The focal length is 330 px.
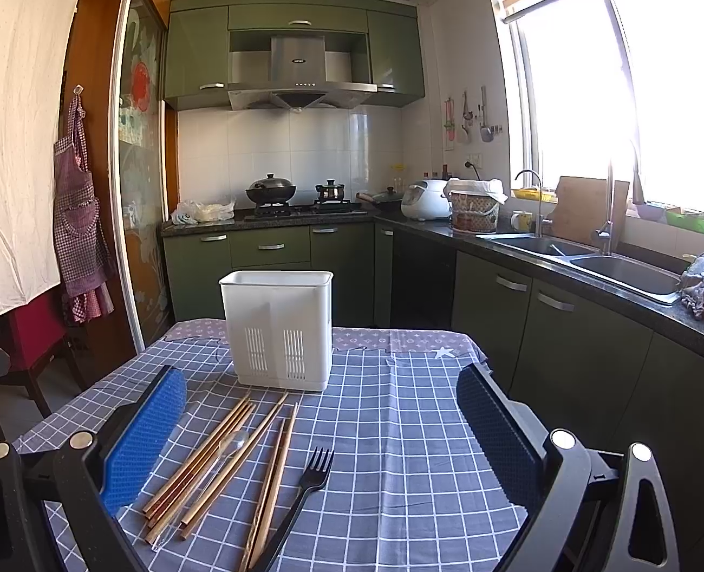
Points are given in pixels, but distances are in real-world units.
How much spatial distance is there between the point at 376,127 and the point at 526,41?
1353mm

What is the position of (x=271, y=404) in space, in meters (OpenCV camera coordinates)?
(-0.105, 0.159, 0.415)

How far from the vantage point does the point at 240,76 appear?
195.5 centimetres

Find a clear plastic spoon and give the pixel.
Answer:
(217, 468)

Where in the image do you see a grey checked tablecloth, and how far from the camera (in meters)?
(402, 462), 0.318 meters

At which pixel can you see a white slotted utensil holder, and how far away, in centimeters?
(277,329), 41.7 centimeters

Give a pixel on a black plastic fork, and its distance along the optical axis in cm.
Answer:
(299, 506), 25.7 cm

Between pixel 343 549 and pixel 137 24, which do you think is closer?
pixel 343 549

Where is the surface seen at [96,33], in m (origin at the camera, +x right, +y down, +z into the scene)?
(-1.097, -1.136, 0.815)

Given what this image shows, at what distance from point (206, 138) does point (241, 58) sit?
67.0 centimetres

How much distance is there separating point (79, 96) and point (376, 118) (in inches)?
80.44

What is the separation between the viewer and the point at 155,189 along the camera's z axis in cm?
164.5

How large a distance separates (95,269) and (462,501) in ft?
4.846

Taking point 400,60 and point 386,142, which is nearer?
point 400,60

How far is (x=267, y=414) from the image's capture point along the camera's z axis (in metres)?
0.394

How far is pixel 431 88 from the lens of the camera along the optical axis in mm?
1984

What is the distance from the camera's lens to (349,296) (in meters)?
2.120

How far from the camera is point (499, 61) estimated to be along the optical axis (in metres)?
1.382

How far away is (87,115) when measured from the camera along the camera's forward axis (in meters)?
0.950

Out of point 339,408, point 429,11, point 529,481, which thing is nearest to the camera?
point 529,481

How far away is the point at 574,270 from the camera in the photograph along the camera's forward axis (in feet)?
2.412
